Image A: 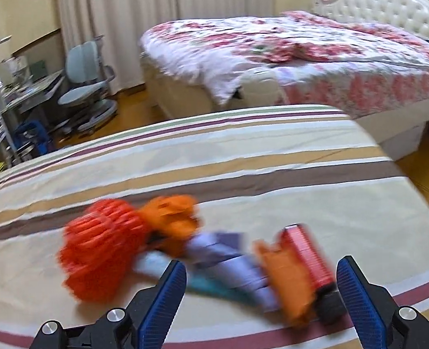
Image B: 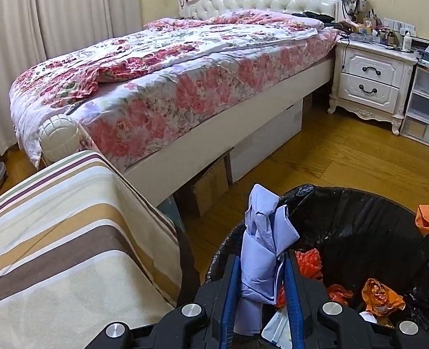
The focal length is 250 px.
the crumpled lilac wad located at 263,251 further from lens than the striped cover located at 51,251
No.

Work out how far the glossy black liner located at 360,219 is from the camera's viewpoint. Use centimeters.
26.7

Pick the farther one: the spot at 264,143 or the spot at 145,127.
spot at 264,143

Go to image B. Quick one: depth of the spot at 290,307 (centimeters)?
8.0

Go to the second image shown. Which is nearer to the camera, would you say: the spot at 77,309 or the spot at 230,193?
spot at 77,309

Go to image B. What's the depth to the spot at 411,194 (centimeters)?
93.8

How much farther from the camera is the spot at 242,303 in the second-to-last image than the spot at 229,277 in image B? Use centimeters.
5.2

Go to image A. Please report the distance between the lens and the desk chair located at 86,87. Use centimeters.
200.0

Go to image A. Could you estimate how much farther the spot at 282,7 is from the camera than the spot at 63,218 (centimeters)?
246.5

